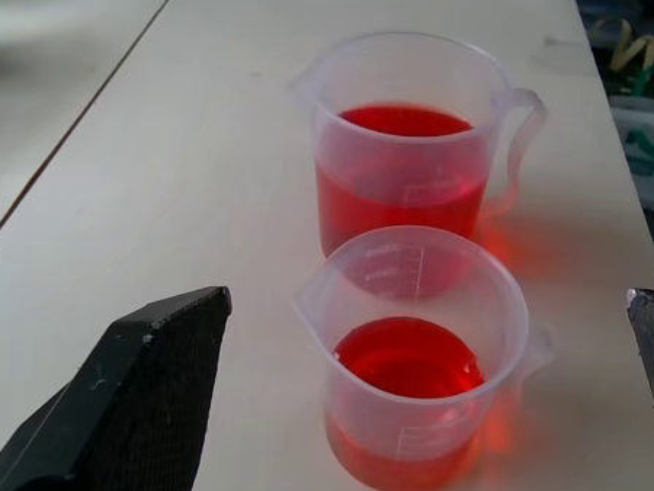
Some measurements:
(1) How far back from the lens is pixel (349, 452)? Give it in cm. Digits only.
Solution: 21.2
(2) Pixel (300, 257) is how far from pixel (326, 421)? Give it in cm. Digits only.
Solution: 10.2
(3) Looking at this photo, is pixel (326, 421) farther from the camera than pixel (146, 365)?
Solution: yes
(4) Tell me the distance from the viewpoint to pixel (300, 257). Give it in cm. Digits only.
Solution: 30.9
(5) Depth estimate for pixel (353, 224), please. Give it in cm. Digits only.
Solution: 26.1
